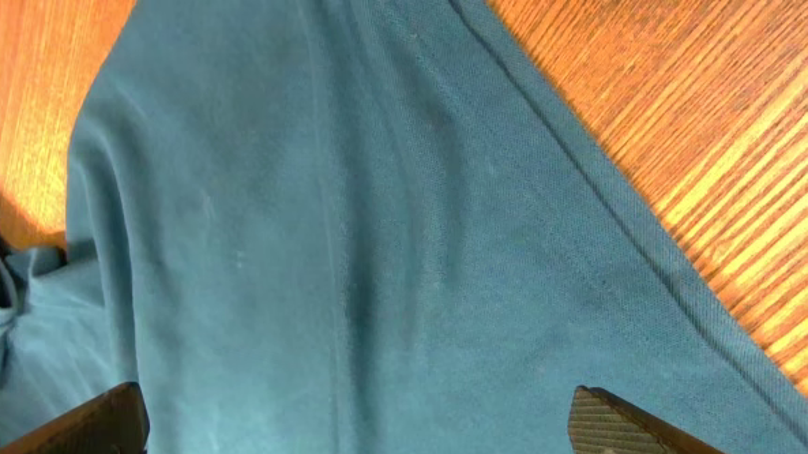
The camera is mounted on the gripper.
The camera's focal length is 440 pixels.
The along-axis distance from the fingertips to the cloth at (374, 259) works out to 5 inches.
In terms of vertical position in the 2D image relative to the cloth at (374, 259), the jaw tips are further down.
